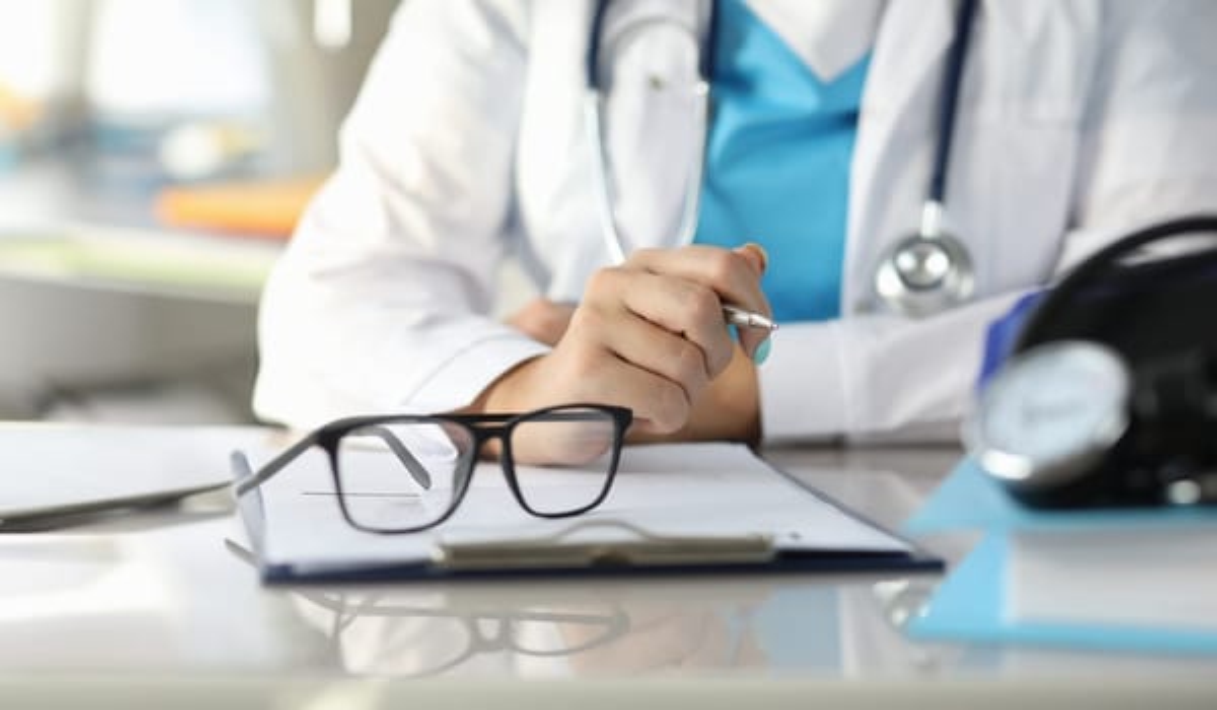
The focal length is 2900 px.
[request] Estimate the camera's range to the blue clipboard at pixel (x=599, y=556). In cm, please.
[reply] 93.3 cm
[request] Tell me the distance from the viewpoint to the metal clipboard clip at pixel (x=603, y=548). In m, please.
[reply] 0.934 m
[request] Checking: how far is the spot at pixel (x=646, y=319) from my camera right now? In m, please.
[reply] 1.169 m
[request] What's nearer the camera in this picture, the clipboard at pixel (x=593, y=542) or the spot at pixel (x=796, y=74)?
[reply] the clipboard at pixel (x=593, y=542)
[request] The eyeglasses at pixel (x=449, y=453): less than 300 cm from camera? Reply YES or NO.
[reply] YES
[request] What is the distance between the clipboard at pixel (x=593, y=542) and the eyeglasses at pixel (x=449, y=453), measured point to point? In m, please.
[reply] 0.122 m
